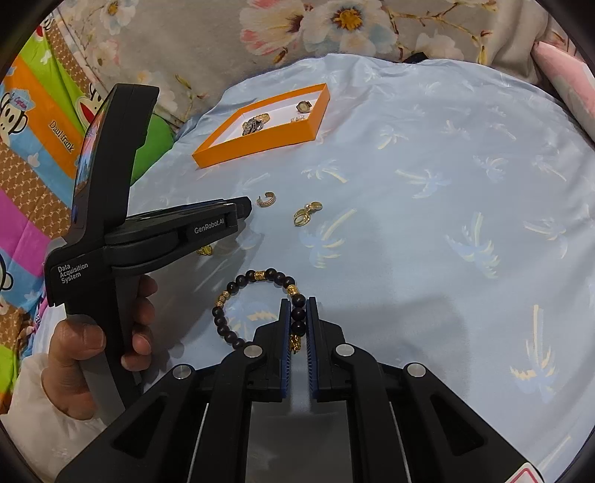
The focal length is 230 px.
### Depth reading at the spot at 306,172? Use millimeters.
Roughly 225 millimeters

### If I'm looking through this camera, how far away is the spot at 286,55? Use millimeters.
Roughly 418 millimeters

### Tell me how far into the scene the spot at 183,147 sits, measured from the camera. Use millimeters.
Roughly 483 millimeters

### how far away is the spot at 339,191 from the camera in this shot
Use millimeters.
Roughly 190 millimeters

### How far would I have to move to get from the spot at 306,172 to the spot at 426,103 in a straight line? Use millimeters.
Roughly 252 millimeters

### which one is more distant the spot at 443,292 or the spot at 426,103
The spot at 426,103

